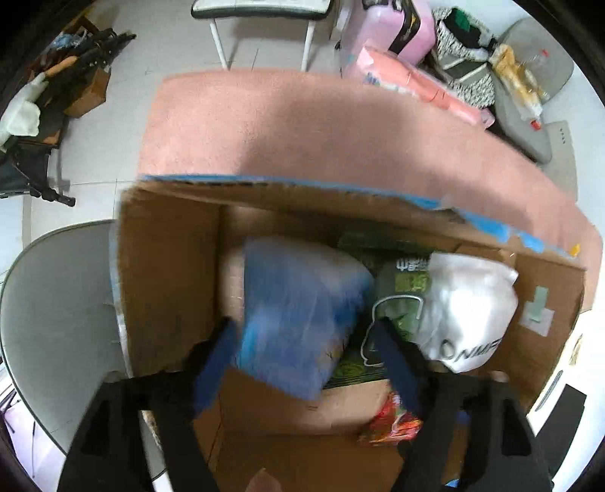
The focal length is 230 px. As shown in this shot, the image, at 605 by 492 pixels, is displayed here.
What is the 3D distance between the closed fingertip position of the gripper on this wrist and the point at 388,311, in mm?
56

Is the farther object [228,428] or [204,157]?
[228,428]

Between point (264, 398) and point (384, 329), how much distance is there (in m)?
0.156

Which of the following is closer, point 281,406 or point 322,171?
point 322,171

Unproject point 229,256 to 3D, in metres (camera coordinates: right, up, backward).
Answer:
(-0.055, 0.001, -0.166)

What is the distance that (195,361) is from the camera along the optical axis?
0.244 ft

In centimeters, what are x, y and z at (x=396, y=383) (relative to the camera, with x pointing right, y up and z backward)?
(4.0, -5.3, -8.3)

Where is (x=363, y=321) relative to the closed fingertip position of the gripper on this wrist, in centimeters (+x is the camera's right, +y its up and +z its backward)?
(3.9, -0.6, -1.2)

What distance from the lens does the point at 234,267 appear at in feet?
0.551

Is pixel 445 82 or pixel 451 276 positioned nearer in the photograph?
pixel 451 276

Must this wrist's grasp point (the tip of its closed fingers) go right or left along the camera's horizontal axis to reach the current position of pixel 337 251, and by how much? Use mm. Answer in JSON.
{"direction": "right", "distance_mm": 20}

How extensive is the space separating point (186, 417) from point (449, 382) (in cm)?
8.8

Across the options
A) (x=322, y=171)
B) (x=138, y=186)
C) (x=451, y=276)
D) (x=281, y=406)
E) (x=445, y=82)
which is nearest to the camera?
(x=138, y=186)

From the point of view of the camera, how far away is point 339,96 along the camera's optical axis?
0.517ft

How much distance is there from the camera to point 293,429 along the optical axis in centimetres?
20.5

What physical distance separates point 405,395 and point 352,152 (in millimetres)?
166

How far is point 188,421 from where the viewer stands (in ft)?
0.158

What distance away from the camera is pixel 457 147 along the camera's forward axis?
172mm

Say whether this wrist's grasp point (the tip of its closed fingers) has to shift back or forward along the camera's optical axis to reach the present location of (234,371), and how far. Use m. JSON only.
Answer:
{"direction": "forward", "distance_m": 0.054}

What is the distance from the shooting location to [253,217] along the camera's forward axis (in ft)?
0.531

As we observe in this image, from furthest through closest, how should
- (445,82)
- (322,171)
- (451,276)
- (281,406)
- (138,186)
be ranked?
(445,82) → (281,406) → (322,171) → (451,276) → (138,186)

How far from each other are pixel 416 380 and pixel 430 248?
0.101 metres

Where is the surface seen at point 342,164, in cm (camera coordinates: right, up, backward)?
(3.0, 7.2, -16.9)

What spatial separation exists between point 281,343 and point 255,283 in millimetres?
38

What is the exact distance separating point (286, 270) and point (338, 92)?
15.3cm

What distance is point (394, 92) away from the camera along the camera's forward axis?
0.522ft

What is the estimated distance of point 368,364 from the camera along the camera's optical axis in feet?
0.506
